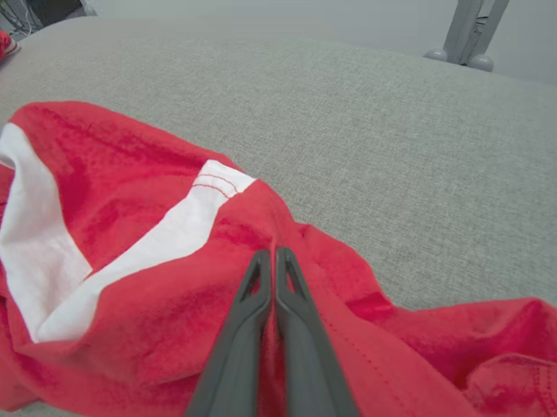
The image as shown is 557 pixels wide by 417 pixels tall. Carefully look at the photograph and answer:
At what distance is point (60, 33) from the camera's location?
41.7 cm

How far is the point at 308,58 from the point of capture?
0.289 m

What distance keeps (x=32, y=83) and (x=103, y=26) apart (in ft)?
0.508

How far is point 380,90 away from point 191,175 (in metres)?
0.174

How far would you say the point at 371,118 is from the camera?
0.220 meters

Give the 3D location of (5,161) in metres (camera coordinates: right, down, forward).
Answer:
(-0.146, -0.025, 0.146)

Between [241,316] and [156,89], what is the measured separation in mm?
266

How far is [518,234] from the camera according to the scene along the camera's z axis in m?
0.155

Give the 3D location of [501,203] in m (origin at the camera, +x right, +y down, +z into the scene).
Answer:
(0.129, -0.003, 0.167)

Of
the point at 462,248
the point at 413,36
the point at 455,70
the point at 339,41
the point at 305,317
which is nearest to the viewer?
the point at 305,317

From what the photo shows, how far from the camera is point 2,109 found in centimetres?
29.2

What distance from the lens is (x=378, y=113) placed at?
8.80 inches

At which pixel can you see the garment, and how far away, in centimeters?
(129, 174), 16.2 centimeters

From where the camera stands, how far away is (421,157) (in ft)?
0.632

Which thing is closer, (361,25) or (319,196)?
(319,196)

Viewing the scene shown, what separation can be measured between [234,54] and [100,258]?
248 mm

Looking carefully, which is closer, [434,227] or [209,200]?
[209,200]

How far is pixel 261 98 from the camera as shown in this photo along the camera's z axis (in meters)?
0.247
